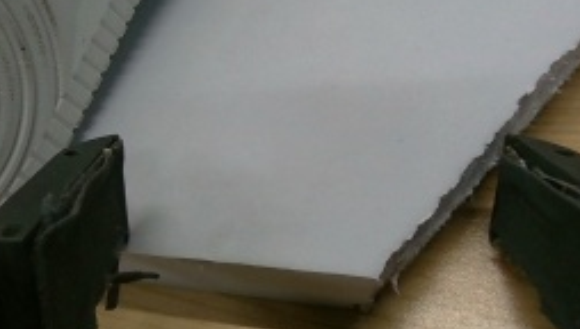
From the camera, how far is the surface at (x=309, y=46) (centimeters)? 13.0
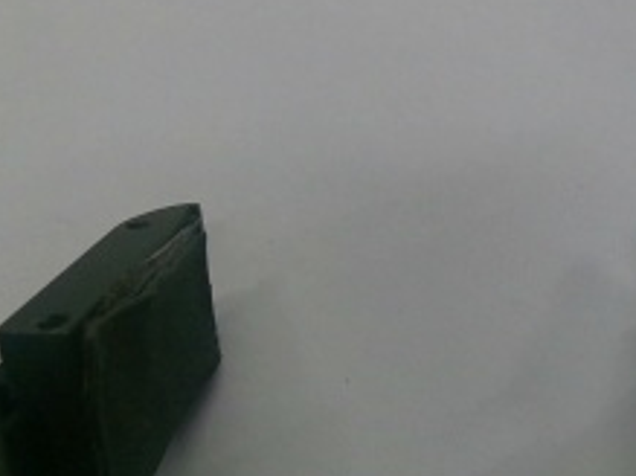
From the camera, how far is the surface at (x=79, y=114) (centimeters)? 14.4
